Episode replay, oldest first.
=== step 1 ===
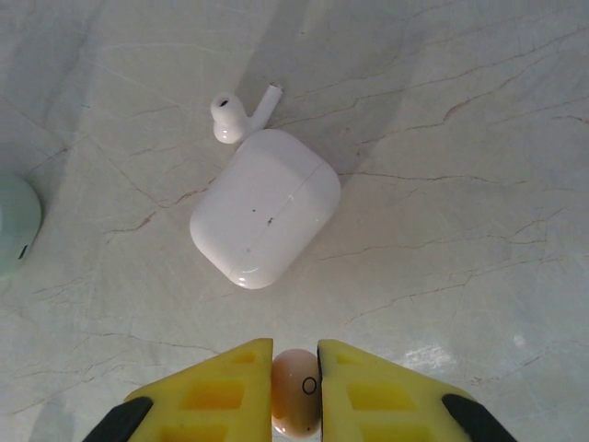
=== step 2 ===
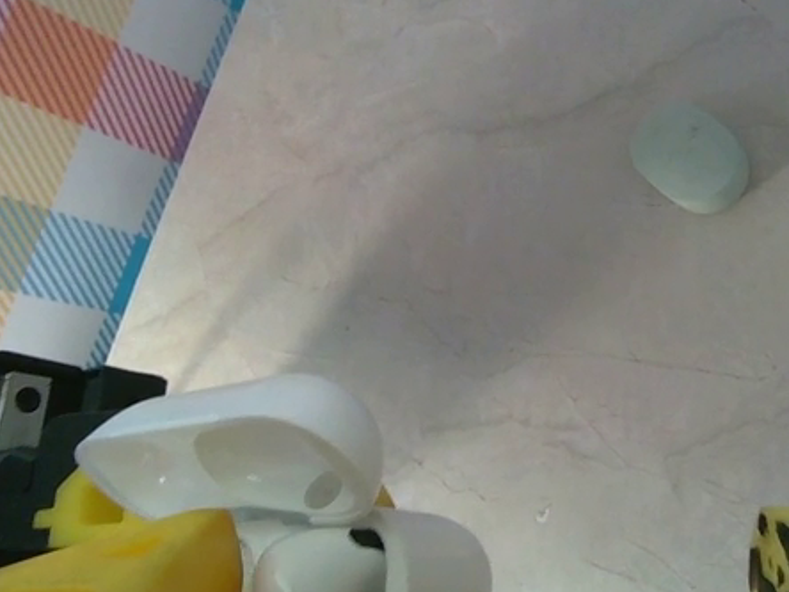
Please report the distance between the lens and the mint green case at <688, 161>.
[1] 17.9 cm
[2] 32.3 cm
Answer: 2
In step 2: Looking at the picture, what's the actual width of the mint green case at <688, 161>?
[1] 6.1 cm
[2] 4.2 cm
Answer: 2
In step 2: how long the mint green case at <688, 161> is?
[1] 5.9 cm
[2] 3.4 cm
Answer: 1
